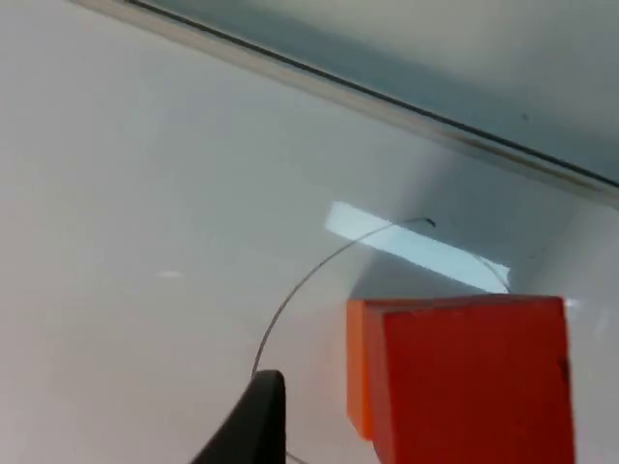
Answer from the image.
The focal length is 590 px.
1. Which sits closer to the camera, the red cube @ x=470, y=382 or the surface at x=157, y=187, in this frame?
The red cube @ x=470, y=382
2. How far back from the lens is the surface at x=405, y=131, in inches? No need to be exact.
10in
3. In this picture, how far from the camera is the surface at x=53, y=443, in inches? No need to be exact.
10in
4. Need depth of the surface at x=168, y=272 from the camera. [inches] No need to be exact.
10in
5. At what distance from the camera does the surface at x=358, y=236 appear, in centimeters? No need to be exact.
26cm
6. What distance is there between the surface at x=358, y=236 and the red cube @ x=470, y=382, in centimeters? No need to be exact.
11cm
